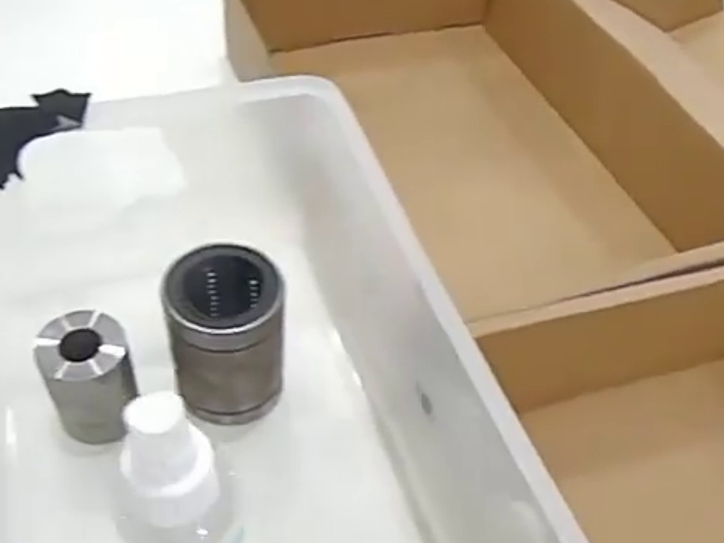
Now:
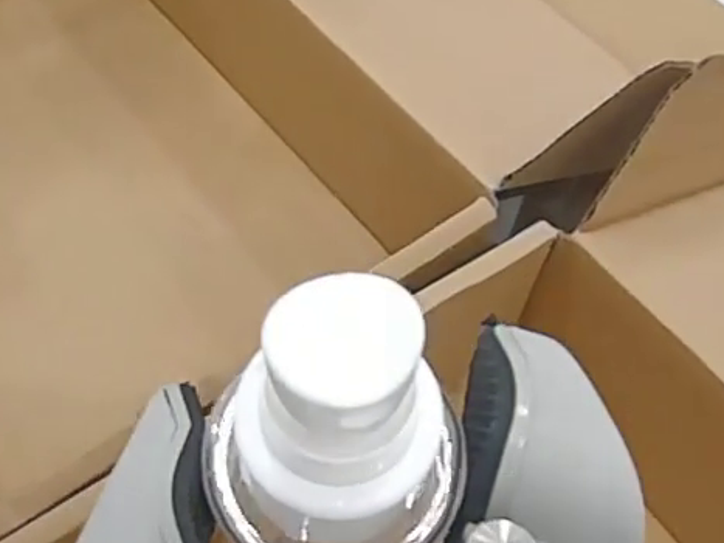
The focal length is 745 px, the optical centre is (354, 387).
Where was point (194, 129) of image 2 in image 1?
[565, 168]
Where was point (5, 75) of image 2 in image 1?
[441, 108]
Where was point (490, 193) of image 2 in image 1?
out of view
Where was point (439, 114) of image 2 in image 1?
out of view
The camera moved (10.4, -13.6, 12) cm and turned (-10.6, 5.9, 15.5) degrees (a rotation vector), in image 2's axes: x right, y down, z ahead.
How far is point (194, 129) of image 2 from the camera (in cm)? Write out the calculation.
In image 1: (565, 168)
Lens distortion: small
Corrected for the turn = (565, 168) rotated by (10.6, -5.9, -15.5) degrees = (410, -27)
Disparity in x = 410 - 194 = 216 px
Pixels from centre = 410 - 354 = 56 px
Depth = (focal length * move right - pixels from centre * move ahead) / disparity = (745 * 10.4 - 56 * 12) / 216 = (7748 - 672) / 216 = 7076 / 216 = 32.8 cm
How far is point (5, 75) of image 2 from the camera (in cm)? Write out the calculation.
In image 1: (441, 108)
Lens distortion: small
Corrected for the turn = (441, 108) rotated by (10.6, -5.9, -15.5) degrees = (265, -65)
Disparity in x = 265 - 5 = 260 px
Pixels from centre = 265 - 354 = -89 px
Depth = (focal length * move right - pixels from centre * move ahead) / disparity = (745 * 10.4 - (-89) * 12) / 260 = (7748 - (-1068)) / 260 = 8816 / 260 = 33.9 cm
